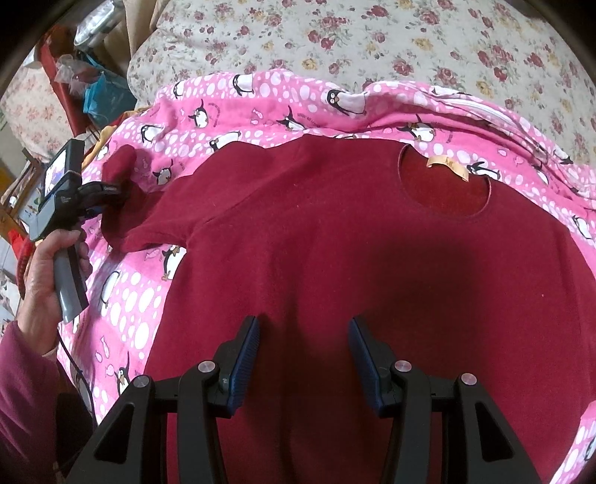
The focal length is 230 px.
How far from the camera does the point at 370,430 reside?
0.306 ft

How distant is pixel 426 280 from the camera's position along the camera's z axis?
134 mm

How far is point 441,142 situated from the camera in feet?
0.70

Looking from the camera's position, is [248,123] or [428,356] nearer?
[428,356]

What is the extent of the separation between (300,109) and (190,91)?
9.96 inches

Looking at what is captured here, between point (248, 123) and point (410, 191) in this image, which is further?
point (248, 123)

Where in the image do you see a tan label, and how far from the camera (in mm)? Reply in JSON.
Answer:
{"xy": [457, 169], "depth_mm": 184}

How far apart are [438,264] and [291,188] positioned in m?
0.14

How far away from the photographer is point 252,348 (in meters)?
0.10

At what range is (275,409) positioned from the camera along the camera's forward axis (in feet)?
0.35

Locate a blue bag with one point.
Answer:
(105, 97)

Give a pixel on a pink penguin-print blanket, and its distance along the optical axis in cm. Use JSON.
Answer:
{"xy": [130, 298], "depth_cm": 18.7}

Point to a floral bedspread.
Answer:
(373, 44)

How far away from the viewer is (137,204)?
0.30 m

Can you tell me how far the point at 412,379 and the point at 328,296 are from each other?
7.8cm

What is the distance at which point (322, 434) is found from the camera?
0.315ft

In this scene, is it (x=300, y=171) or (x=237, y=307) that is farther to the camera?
(x=300, y=171)

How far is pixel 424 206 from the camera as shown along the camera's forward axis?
0.17 metres

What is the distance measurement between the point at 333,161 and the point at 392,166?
0.06 metres

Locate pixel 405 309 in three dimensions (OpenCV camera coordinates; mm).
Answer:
(64, 27, 127)

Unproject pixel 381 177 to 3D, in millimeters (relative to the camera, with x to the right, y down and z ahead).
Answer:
(76, -81, 195)
